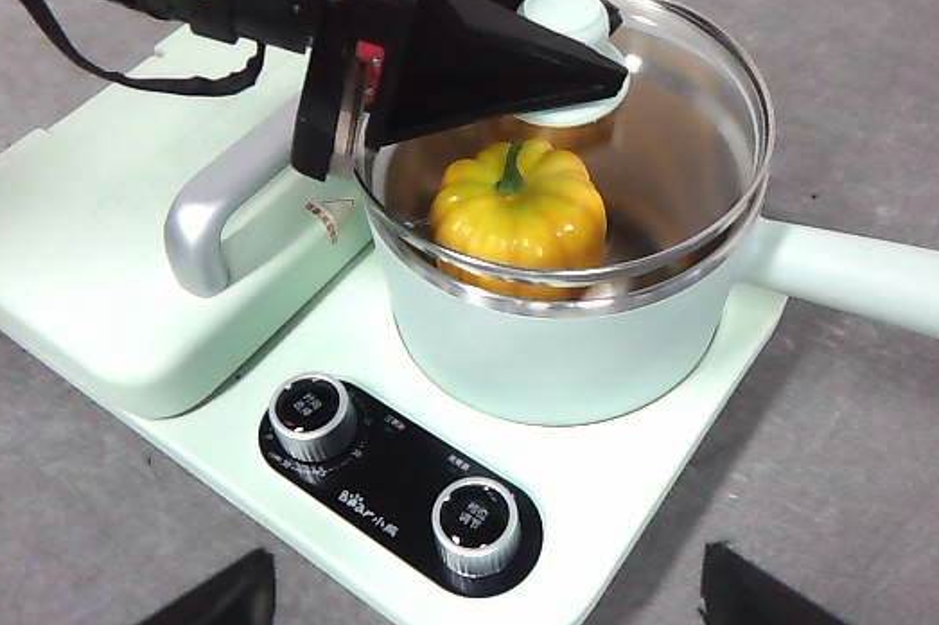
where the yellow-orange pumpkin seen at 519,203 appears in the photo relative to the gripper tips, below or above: above
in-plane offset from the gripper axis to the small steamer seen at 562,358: right: 3 centimetres, then down: 3 centimetres
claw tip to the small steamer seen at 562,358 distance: 18 centimetres
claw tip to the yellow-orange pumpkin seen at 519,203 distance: 25 centimetres
